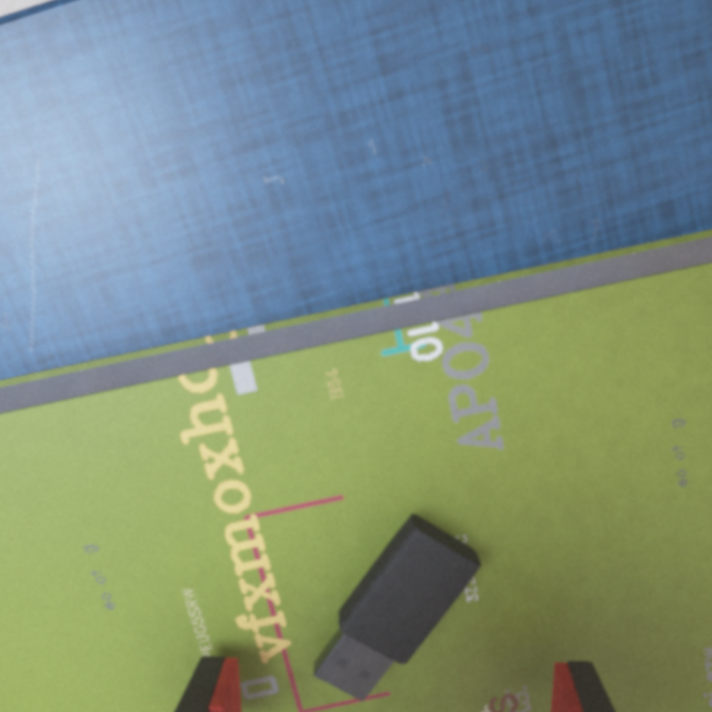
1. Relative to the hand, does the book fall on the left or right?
left
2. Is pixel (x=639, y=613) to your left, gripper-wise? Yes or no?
No.
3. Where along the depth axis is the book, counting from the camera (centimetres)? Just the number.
14.4
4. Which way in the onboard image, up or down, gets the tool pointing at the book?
up
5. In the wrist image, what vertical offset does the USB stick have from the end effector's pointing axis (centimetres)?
up: 2.0
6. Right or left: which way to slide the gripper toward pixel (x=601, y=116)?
right
